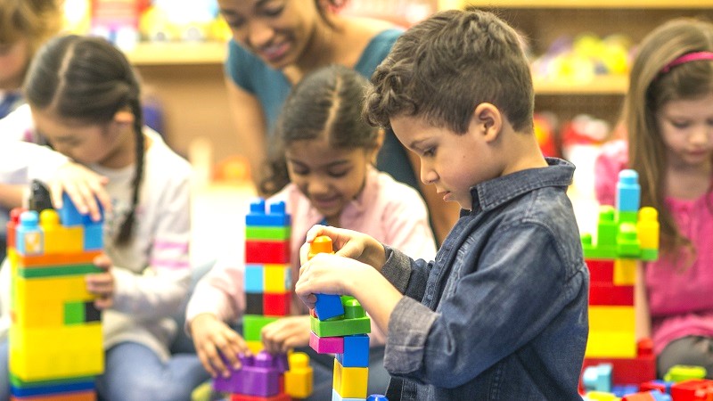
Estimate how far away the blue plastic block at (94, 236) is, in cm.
208.7
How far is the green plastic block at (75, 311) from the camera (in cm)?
208.0
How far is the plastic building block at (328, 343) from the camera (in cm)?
164.7
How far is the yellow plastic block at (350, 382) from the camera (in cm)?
166.4
